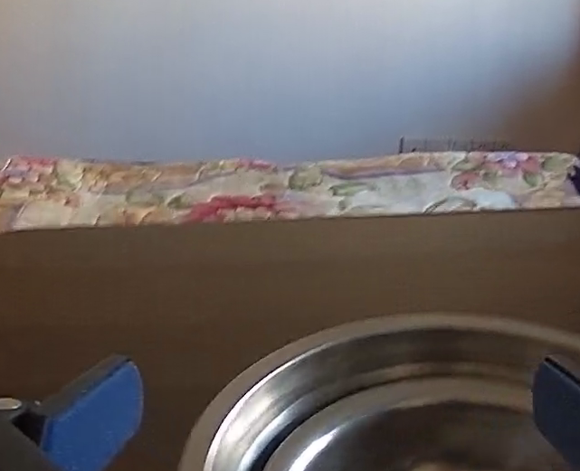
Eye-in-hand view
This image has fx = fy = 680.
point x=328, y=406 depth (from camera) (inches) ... 9.2
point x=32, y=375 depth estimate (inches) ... 13.4
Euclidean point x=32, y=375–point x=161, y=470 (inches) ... 4.2
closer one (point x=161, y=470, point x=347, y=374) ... point x=347, y=374
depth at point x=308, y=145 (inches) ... 87.3
